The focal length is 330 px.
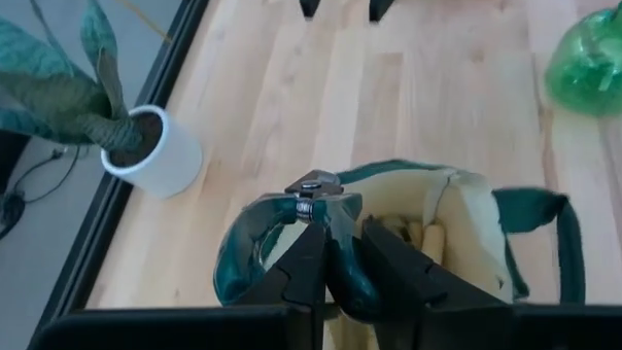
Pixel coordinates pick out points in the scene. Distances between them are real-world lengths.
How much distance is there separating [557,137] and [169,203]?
0.436 m

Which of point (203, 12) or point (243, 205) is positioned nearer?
point (243, 205)

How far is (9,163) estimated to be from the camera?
6.300 ft

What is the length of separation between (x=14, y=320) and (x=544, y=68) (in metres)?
2.084

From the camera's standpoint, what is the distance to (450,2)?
0.430 meters

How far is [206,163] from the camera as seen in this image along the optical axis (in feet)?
1.421

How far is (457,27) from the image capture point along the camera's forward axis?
1.345ft

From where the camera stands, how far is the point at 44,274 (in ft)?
5.027

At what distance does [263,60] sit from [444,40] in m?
0.246

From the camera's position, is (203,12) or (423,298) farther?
(203,12)

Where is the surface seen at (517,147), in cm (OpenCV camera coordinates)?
(20.3, -2.7, 32.8)

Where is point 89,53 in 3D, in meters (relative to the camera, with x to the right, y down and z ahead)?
(-0.224, -0.123, 0.331)

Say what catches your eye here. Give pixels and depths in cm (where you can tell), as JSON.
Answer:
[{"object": "pruning shears", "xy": [313, 193]}, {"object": "bag", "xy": [470, 209], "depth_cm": 17.2}]

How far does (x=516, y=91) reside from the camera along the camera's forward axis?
1.158 ft

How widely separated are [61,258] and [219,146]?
159.1cm

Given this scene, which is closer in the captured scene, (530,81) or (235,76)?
(530,81)

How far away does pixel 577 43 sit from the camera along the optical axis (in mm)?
301

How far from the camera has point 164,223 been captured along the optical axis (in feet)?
1.347
